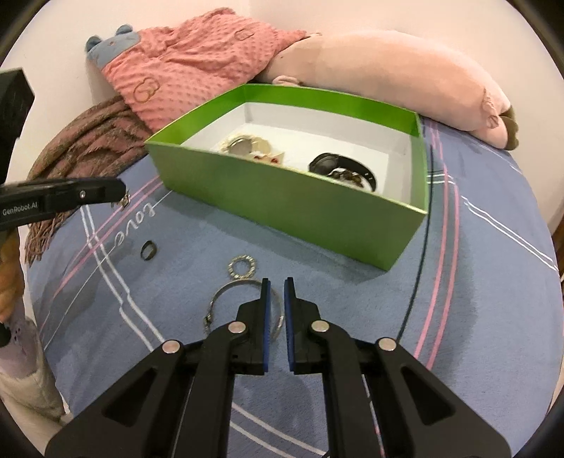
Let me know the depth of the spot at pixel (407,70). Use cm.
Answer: Around 30.0 centimetres.
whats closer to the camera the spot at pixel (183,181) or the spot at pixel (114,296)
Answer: The spot at pixel (114,296).
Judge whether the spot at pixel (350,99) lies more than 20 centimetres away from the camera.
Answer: Yes.
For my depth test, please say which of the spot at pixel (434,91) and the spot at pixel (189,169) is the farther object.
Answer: The spot at pixel (434,91).
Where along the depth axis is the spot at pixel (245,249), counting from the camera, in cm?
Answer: Around 19.0 centimetres.
